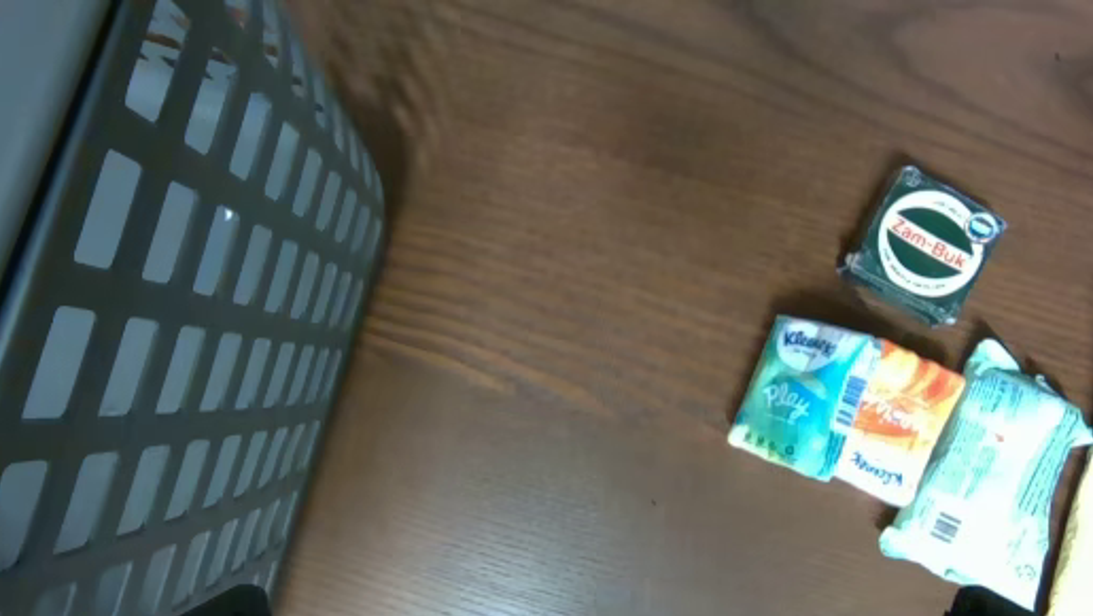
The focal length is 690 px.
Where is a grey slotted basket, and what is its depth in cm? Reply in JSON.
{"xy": [122, 445], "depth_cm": 19.0}
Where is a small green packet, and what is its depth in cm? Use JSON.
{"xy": [932, 232], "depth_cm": 35.8}
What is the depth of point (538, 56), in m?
0.391
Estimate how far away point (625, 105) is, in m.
0.389
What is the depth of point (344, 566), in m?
0.382
